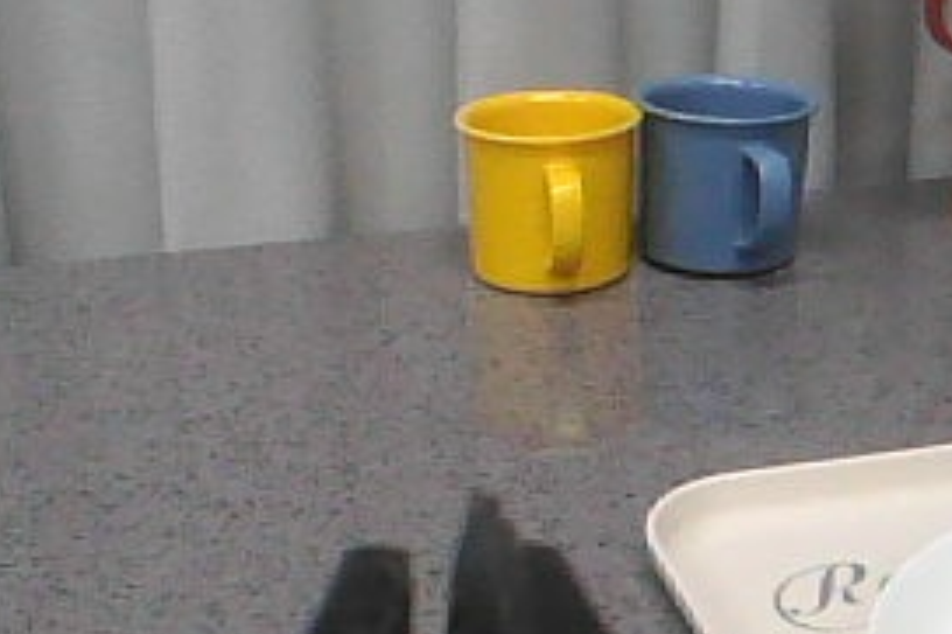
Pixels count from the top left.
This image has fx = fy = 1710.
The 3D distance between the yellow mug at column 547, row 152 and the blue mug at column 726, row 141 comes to 7.3 centimetres.
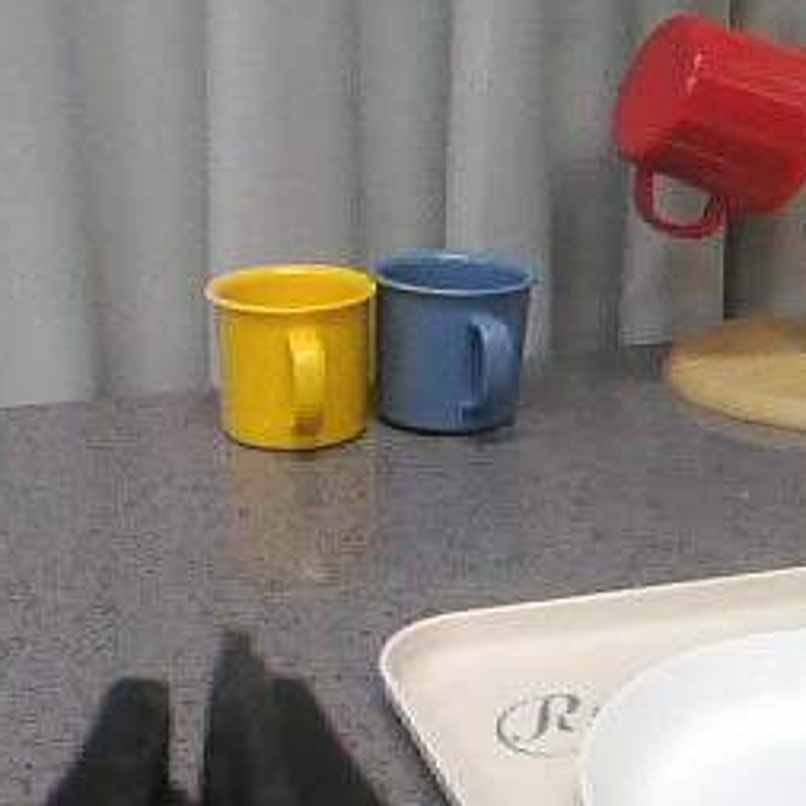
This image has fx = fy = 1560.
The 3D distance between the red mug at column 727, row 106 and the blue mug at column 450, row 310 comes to 14.2 centimetres.
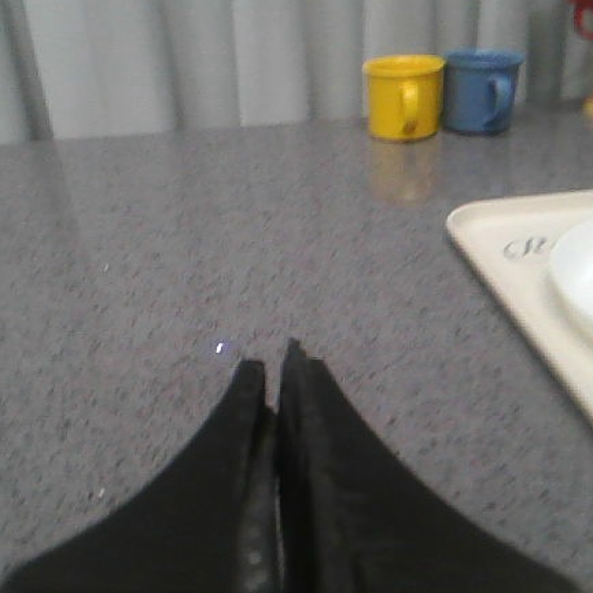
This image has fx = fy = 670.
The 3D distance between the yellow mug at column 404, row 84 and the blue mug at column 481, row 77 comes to 7.1 centimetres.
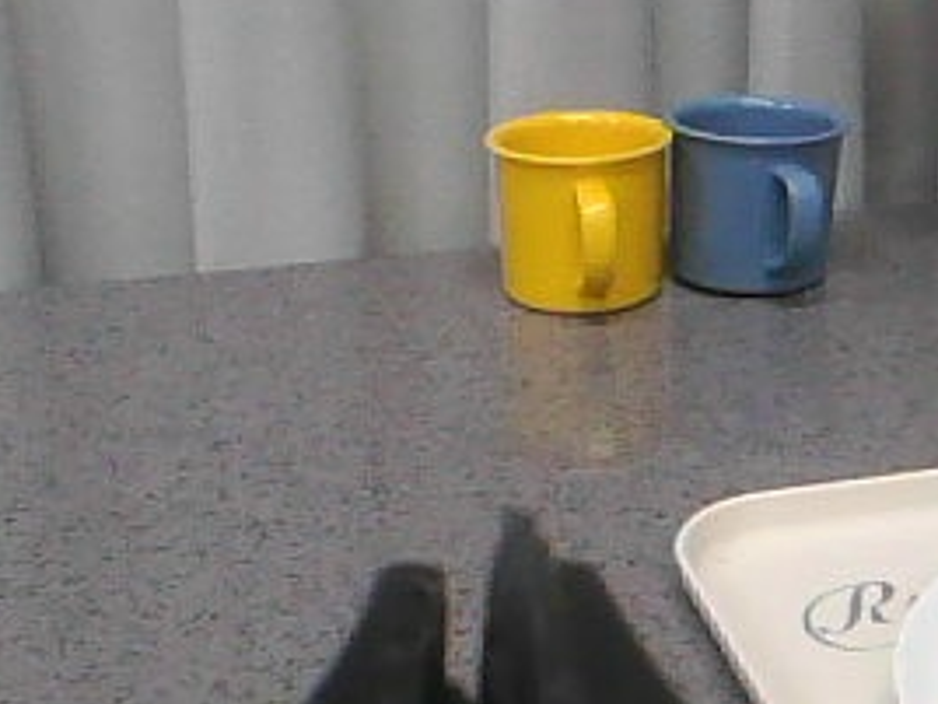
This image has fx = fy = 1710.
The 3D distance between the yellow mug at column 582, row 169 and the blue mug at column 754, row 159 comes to 7.0 centimetres.
